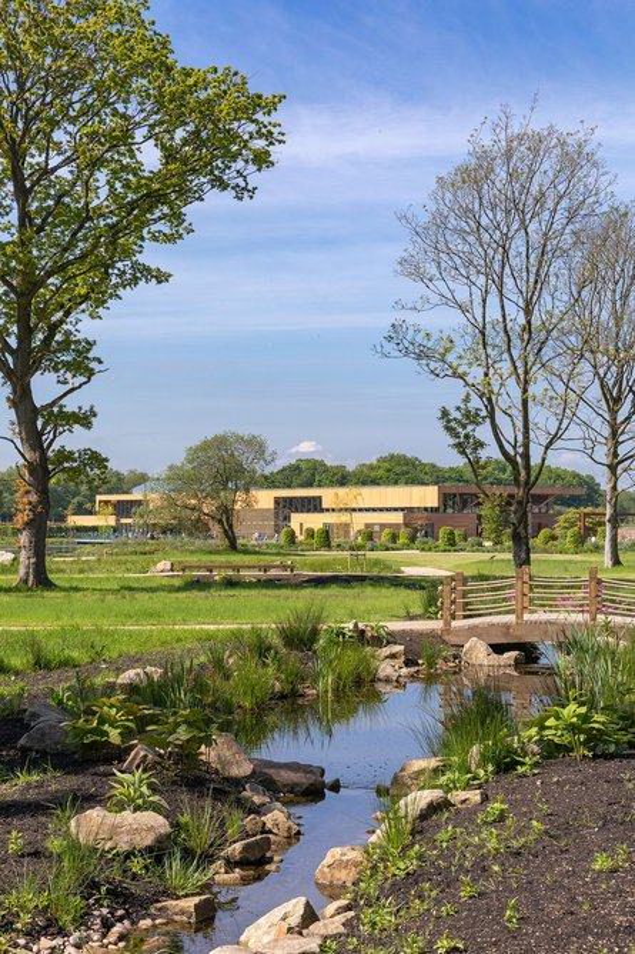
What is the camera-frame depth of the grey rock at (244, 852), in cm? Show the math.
Edges: (223, 857), (271, 844)
Physical span across the line of sight ≈ 36.1 cm
Apparent span = sqrt((271 - 223)^2 + (857 - 844)^2) = 50 px
Focal length ≈ 1080 px
Depth = focal length * physical span / apparent span = 1080 * 36.1 / 50 = 779.8 cm
